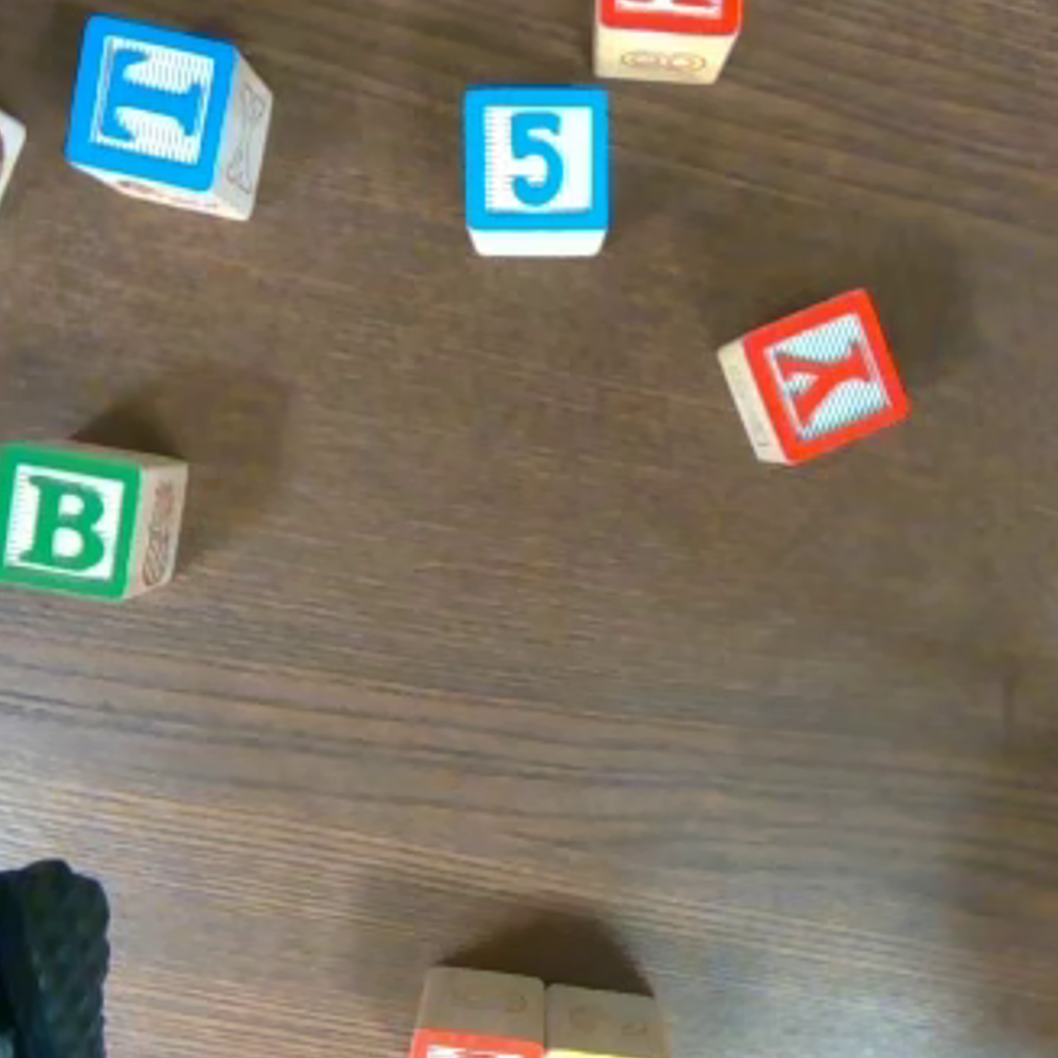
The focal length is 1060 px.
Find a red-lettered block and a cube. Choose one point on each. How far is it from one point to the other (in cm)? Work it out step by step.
Red-lettered block: pixel (810, 367), depth ≈ 22.8 cm
Cube: pixel (173, 95), depth ≈ 21.3 cm
Gap across the image ≈ 14.3 cm
Depth gap = 22.8 - 21.3 = 1.5 cm
Straight-line distance = √(gap across the image² + depth gap²) = √(14.3² + 1.5²) = 14.4 cm
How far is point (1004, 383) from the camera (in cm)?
26.2
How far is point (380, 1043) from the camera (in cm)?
26.9
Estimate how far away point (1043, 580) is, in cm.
26.8
